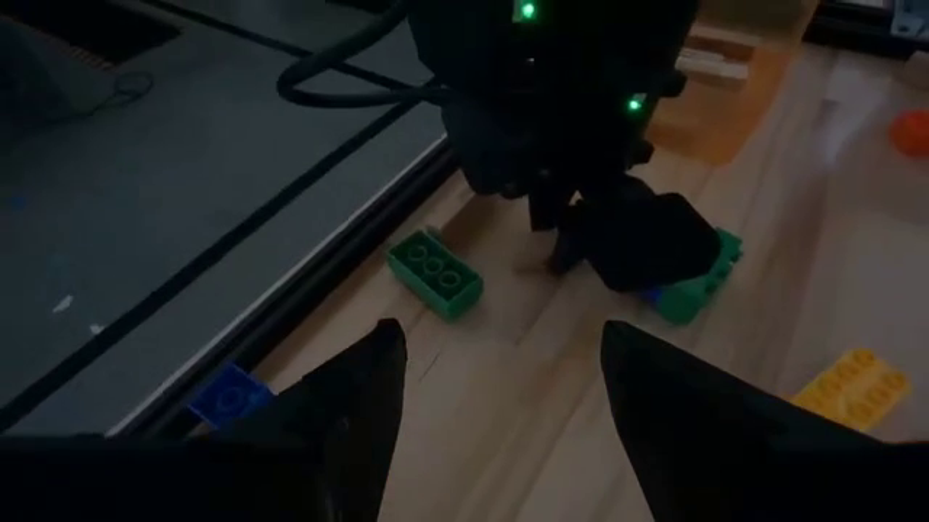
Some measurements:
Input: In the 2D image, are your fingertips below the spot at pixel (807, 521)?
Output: No.
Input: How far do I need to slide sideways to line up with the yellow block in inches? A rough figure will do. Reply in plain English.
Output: About 8 inches to the right, I think.
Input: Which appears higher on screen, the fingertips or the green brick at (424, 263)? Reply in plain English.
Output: The green brick at (424, 263) is higher in the photo.
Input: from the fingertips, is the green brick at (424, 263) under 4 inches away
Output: no
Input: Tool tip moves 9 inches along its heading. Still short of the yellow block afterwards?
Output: no
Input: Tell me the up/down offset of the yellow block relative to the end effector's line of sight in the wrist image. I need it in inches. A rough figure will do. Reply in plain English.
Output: I'd say 4 inches down.
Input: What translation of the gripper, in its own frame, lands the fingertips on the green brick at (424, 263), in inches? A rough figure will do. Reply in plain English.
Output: It's 2 inches to the left, 2 inches down and 8 inches forward in the gripper's frame.
